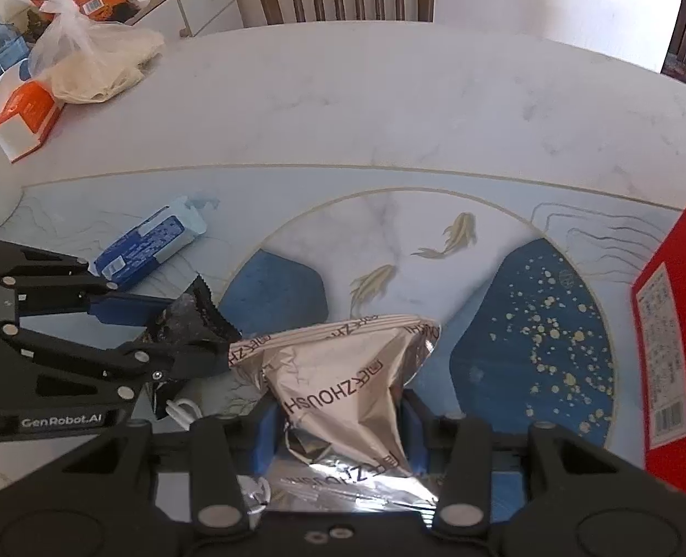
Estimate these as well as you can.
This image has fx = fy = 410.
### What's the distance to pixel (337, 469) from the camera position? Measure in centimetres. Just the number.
11.3

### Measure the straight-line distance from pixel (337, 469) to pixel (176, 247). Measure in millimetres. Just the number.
196

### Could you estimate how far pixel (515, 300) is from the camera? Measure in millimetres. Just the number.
214

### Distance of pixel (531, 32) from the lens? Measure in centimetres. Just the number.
87.3

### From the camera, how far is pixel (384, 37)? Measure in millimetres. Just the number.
401

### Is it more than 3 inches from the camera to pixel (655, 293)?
Yes

